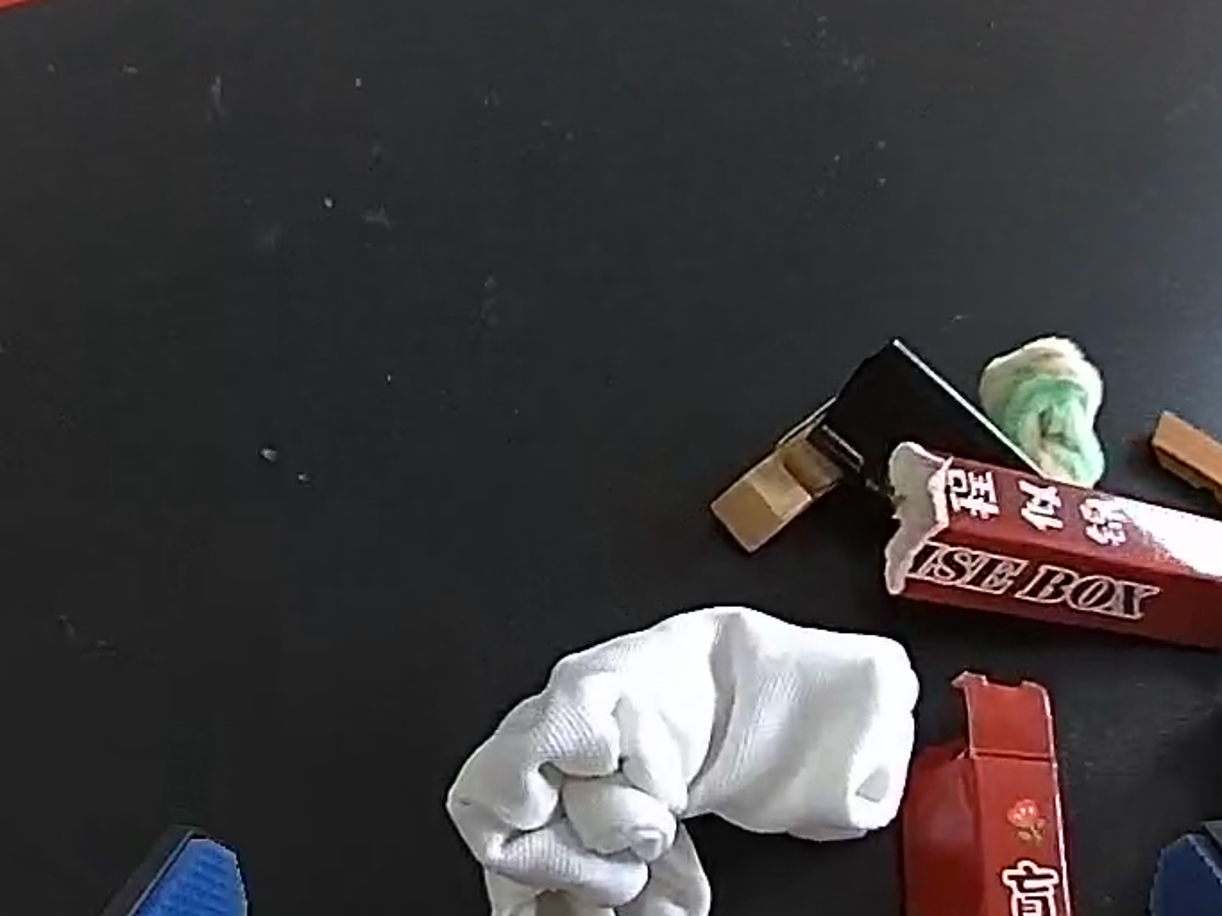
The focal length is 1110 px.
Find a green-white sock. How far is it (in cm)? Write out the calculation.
Location: (1043, 398)
Edges: (1004, 354), (1105, 456)
Span in the image = sqrt((1105 - 1004)^2 + (456 - 354)^2) = 144 px
Actual span: about 3.0 cm
Distance = focal length * actual span / span in the image = 1110 * 3.0 / 144 = 23.1 cm
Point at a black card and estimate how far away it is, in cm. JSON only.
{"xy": [909, 398], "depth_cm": 20.1}
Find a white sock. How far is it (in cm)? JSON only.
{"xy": [689, 784], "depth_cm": 14.8}
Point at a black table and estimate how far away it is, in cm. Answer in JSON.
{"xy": [326, 328], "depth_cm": 22.3}
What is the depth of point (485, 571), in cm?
19.8
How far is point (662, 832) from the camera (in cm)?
13.9
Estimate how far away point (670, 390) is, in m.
0.226
